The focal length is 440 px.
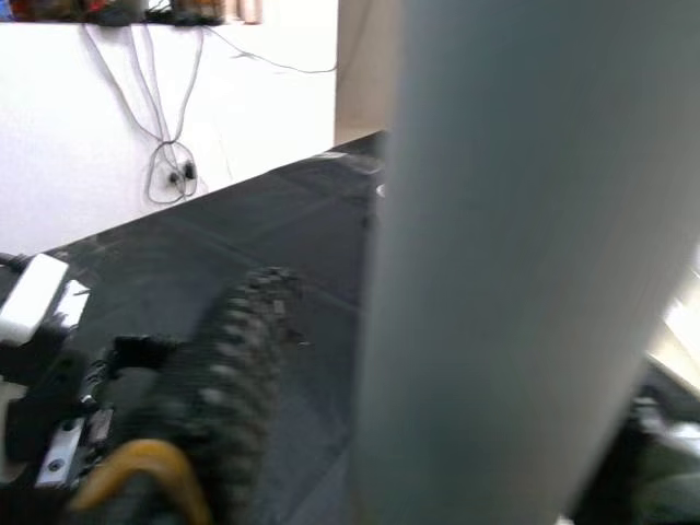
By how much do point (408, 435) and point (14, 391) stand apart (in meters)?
0.200

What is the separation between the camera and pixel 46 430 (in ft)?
0.650

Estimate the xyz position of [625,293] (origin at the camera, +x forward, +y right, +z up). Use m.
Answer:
(0.048, 0.030, -0.004)

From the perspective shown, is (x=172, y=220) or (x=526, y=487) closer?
(x=526, y=487)

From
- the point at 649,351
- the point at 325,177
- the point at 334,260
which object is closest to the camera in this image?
the point at 649,351

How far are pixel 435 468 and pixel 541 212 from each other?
0.129ft

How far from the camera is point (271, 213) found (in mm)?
529

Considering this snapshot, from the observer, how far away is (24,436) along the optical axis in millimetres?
193

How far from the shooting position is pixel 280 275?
0.100m

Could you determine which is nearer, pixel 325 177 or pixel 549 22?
pixel 549 22

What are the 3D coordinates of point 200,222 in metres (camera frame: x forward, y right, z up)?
(0.496, -0.172, 0.040)

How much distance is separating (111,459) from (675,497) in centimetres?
7.5

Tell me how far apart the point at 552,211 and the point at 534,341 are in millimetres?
16

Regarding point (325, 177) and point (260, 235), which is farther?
point (325, 177)

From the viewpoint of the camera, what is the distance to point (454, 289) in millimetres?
52

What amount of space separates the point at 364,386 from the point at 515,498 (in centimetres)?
2.7

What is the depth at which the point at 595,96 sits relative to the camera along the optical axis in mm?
39

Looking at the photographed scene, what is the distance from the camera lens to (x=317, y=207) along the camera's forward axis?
1.816ft

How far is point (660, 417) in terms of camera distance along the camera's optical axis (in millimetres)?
64

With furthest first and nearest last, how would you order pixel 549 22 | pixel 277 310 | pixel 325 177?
1. pixel 325 177
2. pixel 277 310
3. pixel 549 22

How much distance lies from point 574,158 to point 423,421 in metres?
0.039

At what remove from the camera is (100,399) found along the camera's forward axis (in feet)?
0.731

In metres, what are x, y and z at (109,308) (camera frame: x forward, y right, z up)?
(0.355, -0.197, -0.041)
